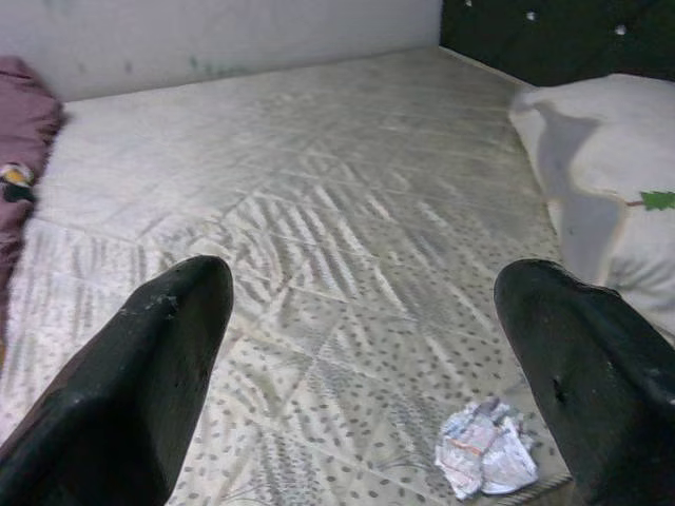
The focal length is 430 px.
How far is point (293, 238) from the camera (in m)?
0.674
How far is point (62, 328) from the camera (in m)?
0.552
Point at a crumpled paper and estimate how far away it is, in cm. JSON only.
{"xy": [488, 462], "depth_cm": 37.5}
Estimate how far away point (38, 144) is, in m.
0.934
